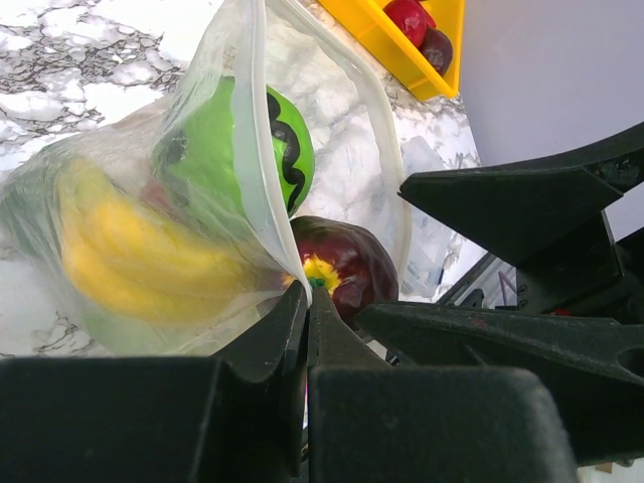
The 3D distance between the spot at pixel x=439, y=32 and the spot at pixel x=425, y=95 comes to 9.3 centimetres.
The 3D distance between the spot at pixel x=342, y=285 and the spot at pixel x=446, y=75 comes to 59.7 centimetres.
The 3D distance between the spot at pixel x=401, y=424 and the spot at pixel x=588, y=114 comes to 83.6 centimetres.
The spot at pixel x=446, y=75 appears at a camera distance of 64.2 centimetres.
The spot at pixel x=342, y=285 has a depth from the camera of 16.0 centimetres.
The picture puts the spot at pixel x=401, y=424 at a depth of 3.1 centimetres.
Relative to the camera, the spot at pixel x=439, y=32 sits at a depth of 61.0 centimetres.
